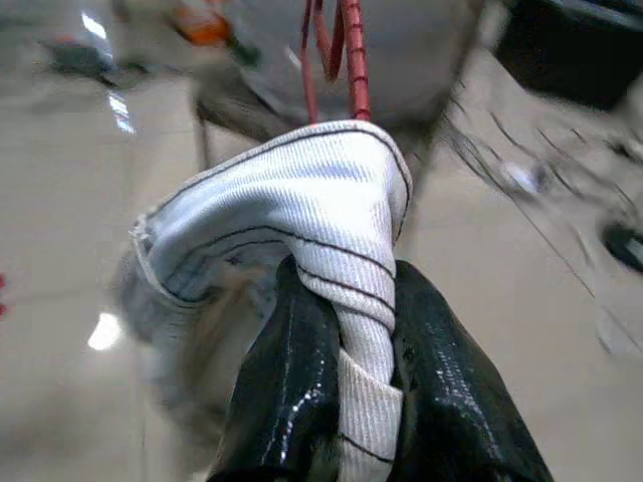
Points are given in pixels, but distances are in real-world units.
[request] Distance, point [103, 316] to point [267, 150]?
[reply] 904 mm
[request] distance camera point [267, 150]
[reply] 90 mm
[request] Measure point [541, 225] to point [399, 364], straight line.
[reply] 1225 mm
